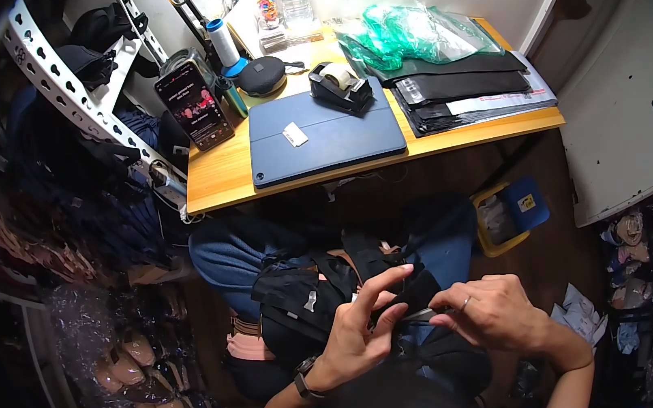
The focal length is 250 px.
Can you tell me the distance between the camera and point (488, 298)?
0.182m

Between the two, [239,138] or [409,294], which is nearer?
[409,294]

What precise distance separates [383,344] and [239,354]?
0.900ft

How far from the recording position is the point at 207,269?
1.385 ft

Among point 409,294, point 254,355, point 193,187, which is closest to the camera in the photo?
point 409,294

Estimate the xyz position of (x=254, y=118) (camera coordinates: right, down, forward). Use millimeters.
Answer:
(-130, -149, 410)

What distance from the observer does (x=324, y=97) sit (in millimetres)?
383

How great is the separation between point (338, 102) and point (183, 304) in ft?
3.945

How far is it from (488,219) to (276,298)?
689mm

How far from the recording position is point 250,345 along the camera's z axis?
13.85 inches

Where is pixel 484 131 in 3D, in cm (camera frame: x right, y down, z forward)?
(28.0, -12.7, 36.4)

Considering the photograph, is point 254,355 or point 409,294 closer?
point 409,294

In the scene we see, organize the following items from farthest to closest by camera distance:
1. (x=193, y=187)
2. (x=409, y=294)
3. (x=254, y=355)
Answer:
(x=193, y=187) → (x=254, y=355) → (x=409, y=294)

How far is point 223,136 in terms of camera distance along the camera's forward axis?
1.331 ft

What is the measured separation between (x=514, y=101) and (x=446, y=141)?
0.205 metres

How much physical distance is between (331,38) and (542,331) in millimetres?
638

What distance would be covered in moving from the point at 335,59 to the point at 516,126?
1.287 ft

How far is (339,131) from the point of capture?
37.4 cm

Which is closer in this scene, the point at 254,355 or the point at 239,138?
the point at 254,355

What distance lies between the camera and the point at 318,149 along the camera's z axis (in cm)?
36.6

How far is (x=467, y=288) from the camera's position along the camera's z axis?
0.202 metres

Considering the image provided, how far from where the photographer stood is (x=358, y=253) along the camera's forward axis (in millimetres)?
387

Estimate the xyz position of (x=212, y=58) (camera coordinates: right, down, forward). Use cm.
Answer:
(-25.7, -31.2, 43.7)
